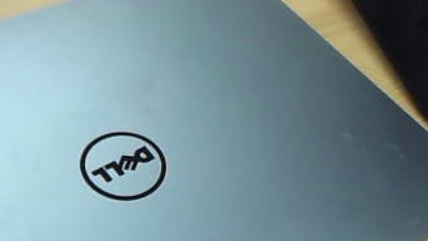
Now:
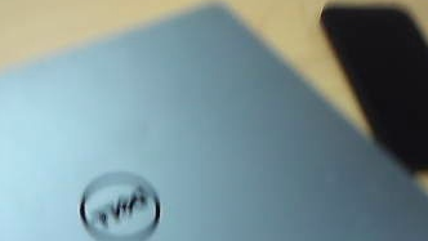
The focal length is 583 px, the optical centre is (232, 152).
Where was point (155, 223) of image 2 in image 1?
[159, 184]
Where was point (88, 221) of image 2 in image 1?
[89, 180]
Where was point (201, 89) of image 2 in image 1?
[208, 45]
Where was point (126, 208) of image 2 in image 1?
[130, 168]
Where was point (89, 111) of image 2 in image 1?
[90, 67]
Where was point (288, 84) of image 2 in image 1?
[299, 39]
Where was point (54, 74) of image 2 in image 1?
[53, 29]
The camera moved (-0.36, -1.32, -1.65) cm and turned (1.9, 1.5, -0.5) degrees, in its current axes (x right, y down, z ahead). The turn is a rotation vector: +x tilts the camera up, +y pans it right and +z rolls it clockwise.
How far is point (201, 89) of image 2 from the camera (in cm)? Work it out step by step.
In image 1: (208, 45)
Lens distortion: small
Corrected for the turn = (208, 45) rotated by (-1.9, -1.5, 0.5) degrees = (194, 64)
Shift in y = 64 − 89 = -25 px
Pixels from centre = 64 − 152 = -88 px
Depth = (focal length × move down − pixels from centre × move ahead) ÷ shift = (583 × (-1.32) − (-88) × (-1.65)) ÷ (-25) = (-769.56 − 145.2) ÷ (-25) = -914.76 ÷ (-25) = 36.6 cm
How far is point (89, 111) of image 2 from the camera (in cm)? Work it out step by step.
In image 1: (90, 67)
Lens distortion: small
Corrected for the turn = (90, 67) rotated by (-1.9, -1.5, 0.5) degrees = (75, 85)
Shift in y = 85 − 111 = -26 px
Pixels from centre = 85 − 152 = -67 px
Depth = (focal length × move down − pixels from centre × move ahead) ÷ shift = (583 × (-1.32) − (-67) × (-1.65)) ÷ (-26) = (-769.56 − 110.55) ÷ (-26) = -880.11 ÷ (-26) = 33.9 cm
